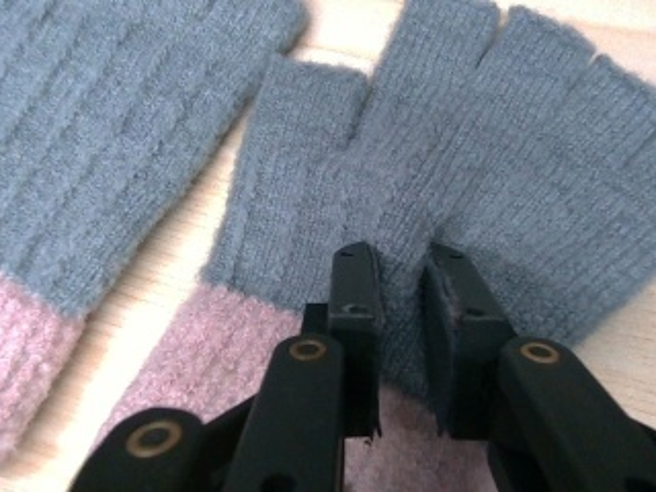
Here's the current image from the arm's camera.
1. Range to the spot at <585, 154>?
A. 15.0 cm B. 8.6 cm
B
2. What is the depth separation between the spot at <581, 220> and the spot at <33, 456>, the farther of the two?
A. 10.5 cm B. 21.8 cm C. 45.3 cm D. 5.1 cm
D
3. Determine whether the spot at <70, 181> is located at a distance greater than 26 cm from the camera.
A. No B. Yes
A
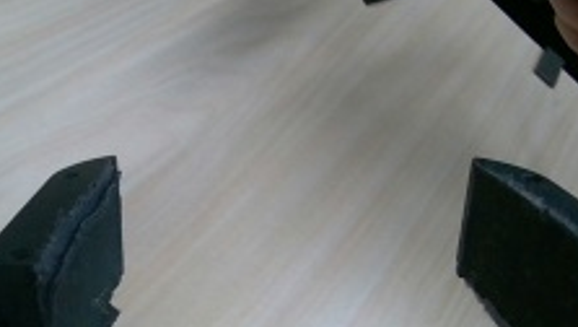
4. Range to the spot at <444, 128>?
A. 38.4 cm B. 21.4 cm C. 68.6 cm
A
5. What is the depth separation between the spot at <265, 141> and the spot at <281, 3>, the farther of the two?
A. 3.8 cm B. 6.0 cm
B
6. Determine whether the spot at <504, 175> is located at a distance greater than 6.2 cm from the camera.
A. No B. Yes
B
